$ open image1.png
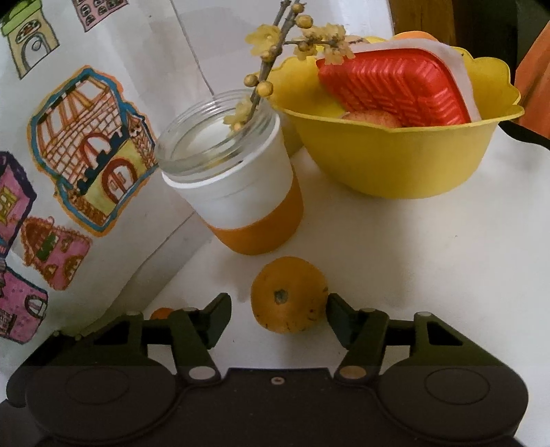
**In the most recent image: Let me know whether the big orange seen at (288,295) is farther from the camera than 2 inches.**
Yes.

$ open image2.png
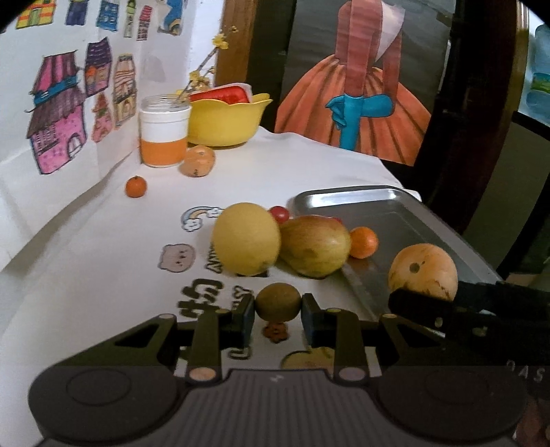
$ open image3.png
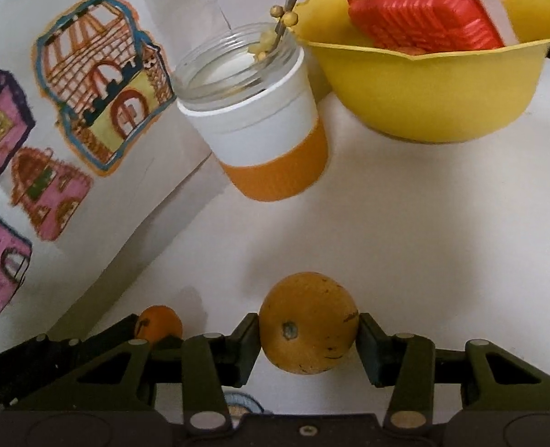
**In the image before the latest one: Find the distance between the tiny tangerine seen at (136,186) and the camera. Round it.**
From the lens, the tiny tangerine seen at (136,186) is about 11 inches away.

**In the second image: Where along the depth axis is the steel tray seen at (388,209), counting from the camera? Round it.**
The z-distance from the camera to the steel tray seen at (388,209) is 13 inches.

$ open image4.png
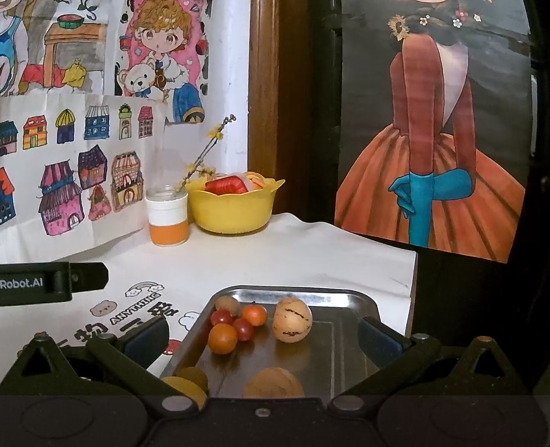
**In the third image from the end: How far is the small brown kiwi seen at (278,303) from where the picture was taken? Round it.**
The small brown kiwi seen at (278,303) lies at roughly 6 inches from the camera.

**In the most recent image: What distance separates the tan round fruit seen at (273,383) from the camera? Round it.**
The photo places the tan round fruit seen at (273,383) at a depth of 7 inches.

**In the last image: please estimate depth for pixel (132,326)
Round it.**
The distance from the camera to pixel (132,326) comes out to 12 inches.

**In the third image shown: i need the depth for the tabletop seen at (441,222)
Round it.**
The scene depth at the tabletop seen at (441,222) is 7 inches.

